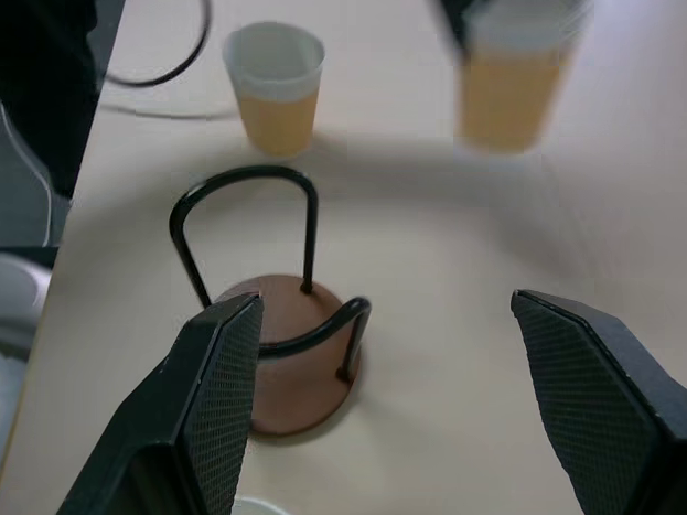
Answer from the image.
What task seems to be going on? Moving cups on a table
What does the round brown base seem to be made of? It seems to be made of wood.
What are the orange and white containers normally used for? They are normally used for holding drinks.
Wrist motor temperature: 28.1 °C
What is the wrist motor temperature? 28.1 °C
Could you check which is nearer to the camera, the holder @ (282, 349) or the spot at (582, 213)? the holder @ (282, 349)
